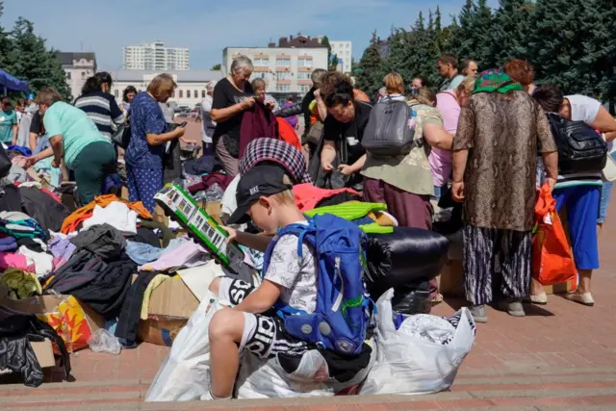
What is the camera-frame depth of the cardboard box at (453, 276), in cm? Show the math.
Edge pixels: (451, 259), (451, 297)
Real span parallel to the image plane ≈ 33.2 cm
Apparent span = 297 − 259 = 38 px
Focal length ≈ 750 px
Depth = focal length × real span ÷ apparent span = 750 × 33.2 ÷ 38 = 655.3 cm
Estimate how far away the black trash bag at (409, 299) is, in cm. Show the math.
Edge pixels: (392, 299), (431, 299)
Real span parallel to the image plane ≈ 27.5 cm
Apparent span = 431 − 392 = 39 px
Depth = focal length × real span ÷ apparent span = 750 × 27.5 ÷ 39 = 528.8 cm
